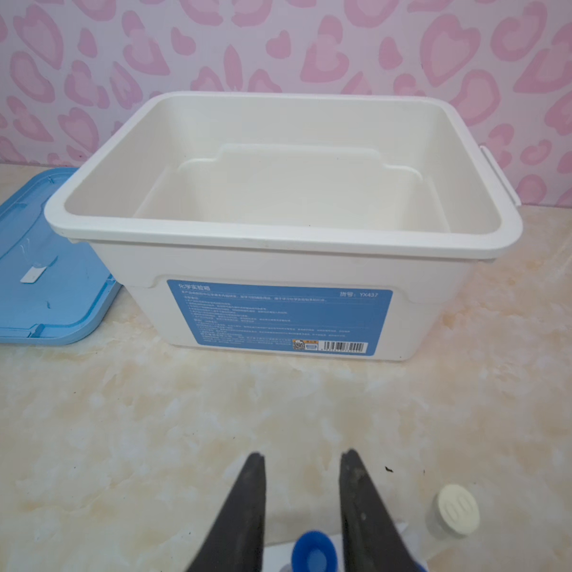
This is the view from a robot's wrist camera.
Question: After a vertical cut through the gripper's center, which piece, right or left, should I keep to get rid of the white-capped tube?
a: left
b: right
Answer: a

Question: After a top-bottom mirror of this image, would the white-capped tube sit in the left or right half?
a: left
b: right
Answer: b

